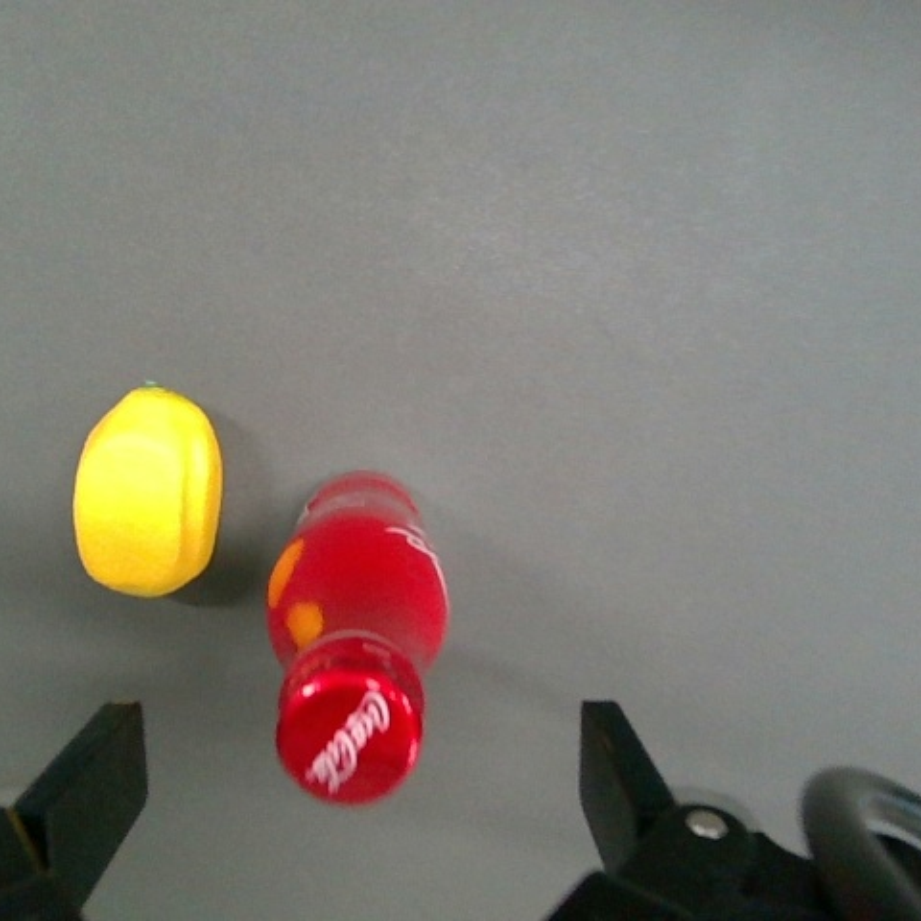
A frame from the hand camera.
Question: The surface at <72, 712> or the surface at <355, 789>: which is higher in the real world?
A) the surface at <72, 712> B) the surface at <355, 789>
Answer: B

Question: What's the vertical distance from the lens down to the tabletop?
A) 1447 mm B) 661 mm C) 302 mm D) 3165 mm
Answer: C

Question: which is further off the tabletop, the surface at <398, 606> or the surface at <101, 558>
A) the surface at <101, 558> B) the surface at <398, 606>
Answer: B

